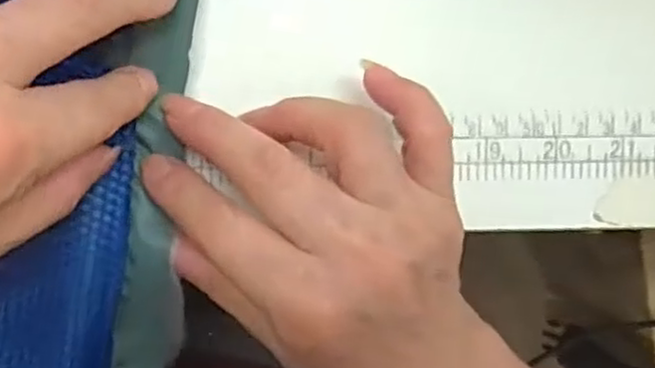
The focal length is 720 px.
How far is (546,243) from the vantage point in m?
0.671

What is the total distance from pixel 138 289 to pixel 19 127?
0.089 m

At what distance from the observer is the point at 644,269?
0.556 meters

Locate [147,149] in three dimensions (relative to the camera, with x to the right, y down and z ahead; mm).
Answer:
(-62, -12, 243)

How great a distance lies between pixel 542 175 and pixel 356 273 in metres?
0.098

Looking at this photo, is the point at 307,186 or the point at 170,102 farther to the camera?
the point at 170,102

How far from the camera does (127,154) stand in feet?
0.788

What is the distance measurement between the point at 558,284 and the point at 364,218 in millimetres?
489

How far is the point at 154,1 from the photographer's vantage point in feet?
0.716

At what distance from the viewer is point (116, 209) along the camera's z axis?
23.9cm

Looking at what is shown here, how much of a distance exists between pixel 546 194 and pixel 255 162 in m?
0.119

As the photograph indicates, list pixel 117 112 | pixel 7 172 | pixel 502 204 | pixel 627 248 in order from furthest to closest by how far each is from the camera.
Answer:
1. pixel 627 248
2. pixel 502 204
3. pixel 117 112
4. pixel 7 172

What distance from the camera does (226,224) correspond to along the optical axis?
21.6 cm

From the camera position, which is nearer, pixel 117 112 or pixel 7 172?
pixel 7 172

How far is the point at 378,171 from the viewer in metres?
0.217

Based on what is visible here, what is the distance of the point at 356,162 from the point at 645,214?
0.413 ft

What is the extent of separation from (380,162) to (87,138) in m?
0.085

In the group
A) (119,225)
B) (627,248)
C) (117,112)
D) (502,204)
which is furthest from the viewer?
(627,248)

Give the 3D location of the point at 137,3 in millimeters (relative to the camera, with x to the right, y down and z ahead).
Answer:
(-57, -54, 210)

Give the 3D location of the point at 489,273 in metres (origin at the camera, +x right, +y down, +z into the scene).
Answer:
(0.187, 0.104, 0.871)

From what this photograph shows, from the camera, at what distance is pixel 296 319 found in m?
0.213

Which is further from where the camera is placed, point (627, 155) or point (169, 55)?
point (627, 155)

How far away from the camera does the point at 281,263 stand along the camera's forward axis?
0.212m
